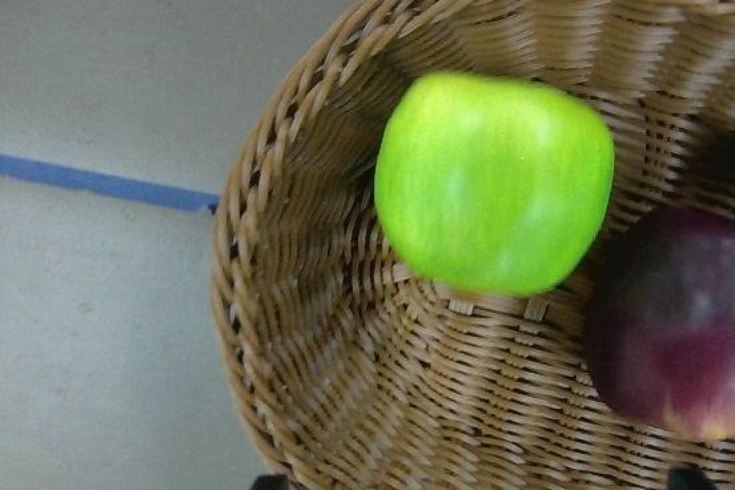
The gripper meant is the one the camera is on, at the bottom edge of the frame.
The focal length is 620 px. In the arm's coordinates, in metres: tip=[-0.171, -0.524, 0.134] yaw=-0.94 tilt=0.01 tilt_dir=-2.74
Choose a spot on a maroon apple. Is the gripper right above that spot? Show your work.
Maroon apple: pixel (699, 330)
Where the gripper would land: (456, 359)
Gap right in the picture ≈ 0.081 m
Gap up in the picture ≈ 0.026 m
Picture right, in the arm's axes = (cos(yaw), sin(yaw)) = (cos(-0.94), sin(-0.94)) = (0.590, -0.808)
Picture up, in the arm's axes = (-sin(yaw), cos(yaw)) = (0.808, 0.590)
Move = gap right × picture right + gap up × picture up = 0.081 × (0.590, -0.808) + 0.026 × (0.808, 0.590) = (0.069, -0.050) m
Target = tip + move = (-0.171, -0.524) + (0.069, -0.050) = (-0.102, -0.574) m
Distance to move = √(0.069² + (-0.050)²) = 0.085 m
Lined up (within 0.02 m)? 0.085 ≥ 0.02, so no
